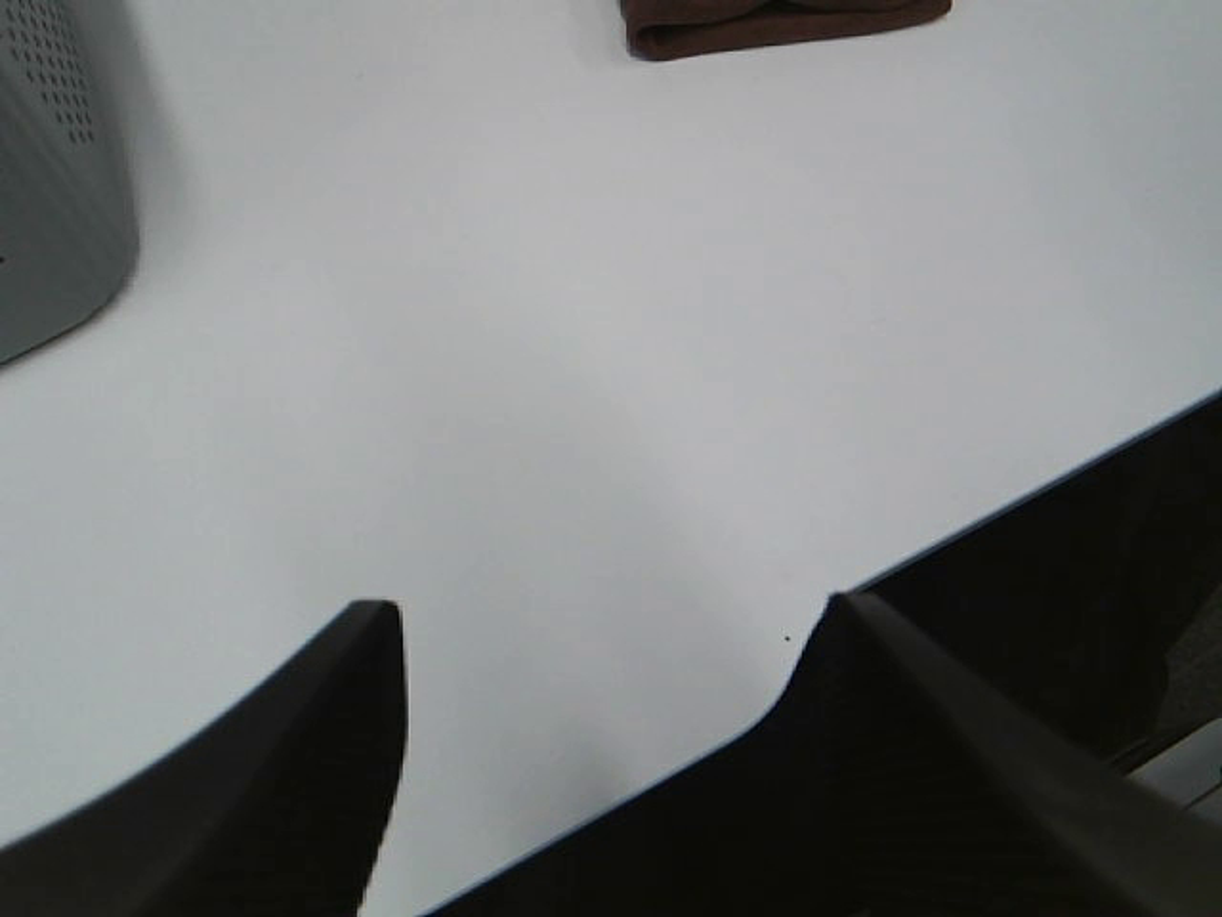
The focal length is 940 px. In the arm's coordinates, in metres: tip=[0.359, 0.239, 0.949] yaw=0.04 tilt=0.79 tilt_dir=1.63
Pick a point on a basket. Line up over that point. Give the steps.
Basket: pixel (58, 172)
Where the gripper would land: (600, 779)
Offset right in the picture ≈ -0.199 m
Offset up in the picture ≈ 0.200 m
Picture right, in the arm's axes = (cos(yaw), sin(yaw)) = (cos(0.04), sin(0.04)) = (0.999, 0.040)
Picture up, in the arm's axes = (-sin(yaw), cos(yaw)) = (-0.040, 0.999)
Move = offset right × picture right + offset up × picture up = -0.199 × (0.999, 0.040) + 0.200 × (-0.040, 0.999) = (-0.207, 0.192) m
Target = tip + move = (0.359, 0.239) + (-0.207, 0.192) = (0.152, 0.431) m
Length of the move = √((-0.207)² + 0.192²) = 0.282 m
Lined up before moving (within 0.02 m)? 0.282 ≥ 0.02, so no
